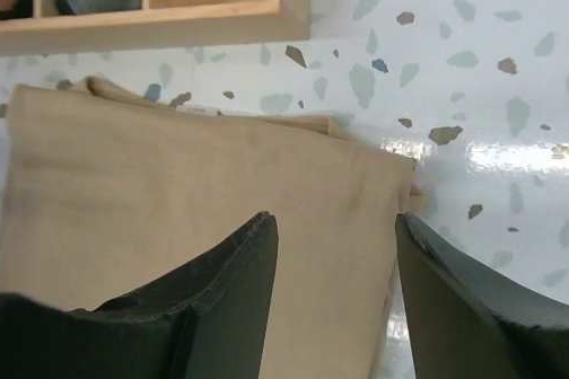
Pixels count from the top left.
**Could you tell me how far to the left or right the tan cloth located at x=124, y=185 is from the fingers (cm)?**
left by 14.8 cm

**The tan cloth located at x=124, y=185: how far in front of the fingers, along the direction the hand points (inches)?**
about 4.2 in

